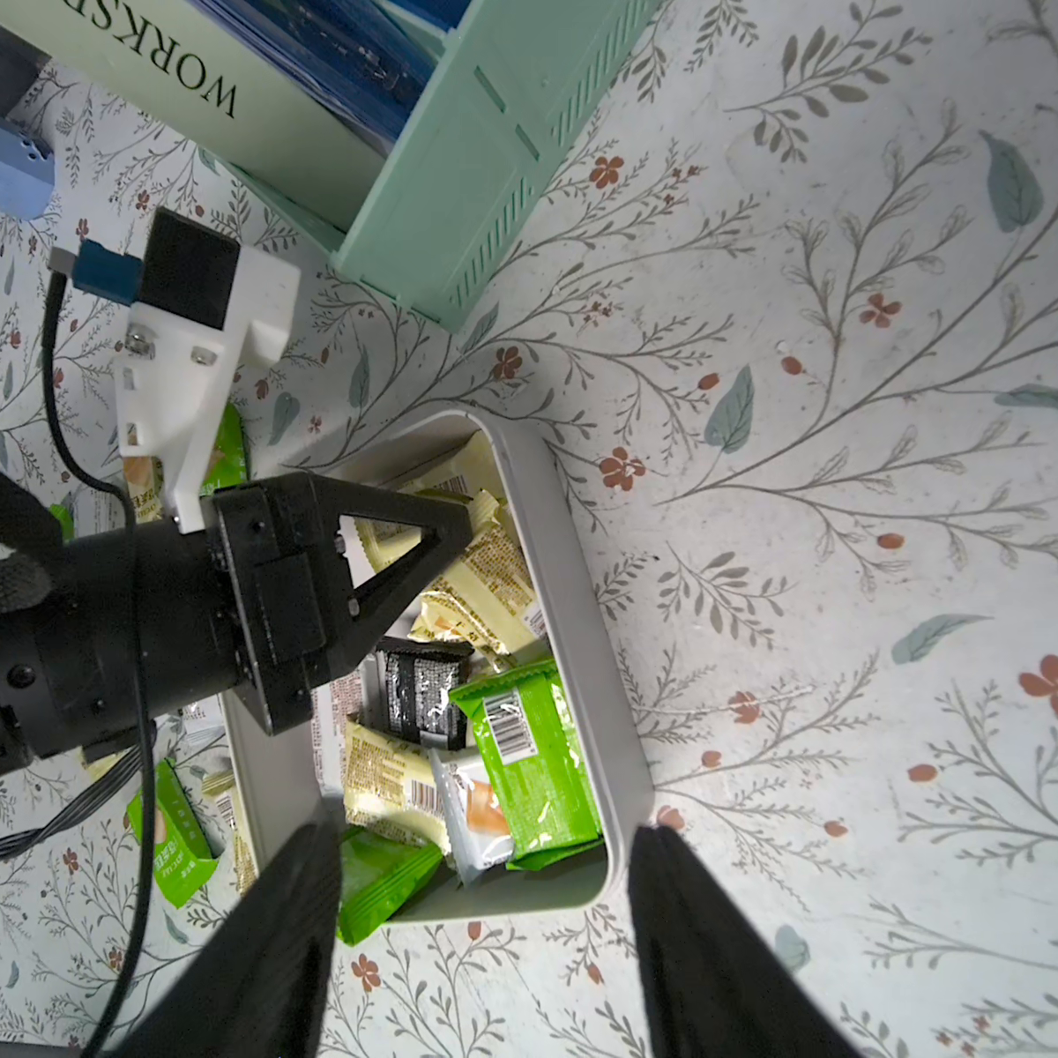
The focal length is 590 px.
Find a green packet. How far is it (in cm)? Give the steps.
Pixel: (518, 714)
Edges: (501, 675), (562, 858)
Apparent size = sqrt((562 - 501)^2 + (858 - 675)^2) = 193 px
Real size ≈ 7.3 cm
Distance from the camera = focal length * real size / apparent size = 590 * 7.3 / 193 = 22.3 cm
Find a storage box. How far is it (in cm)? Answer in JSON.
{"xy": [271, 762], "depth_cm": 31.5}
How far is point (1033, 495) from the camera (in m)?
0.20
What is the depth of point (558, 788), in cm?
23.2
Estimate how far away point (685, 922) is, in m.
0.07
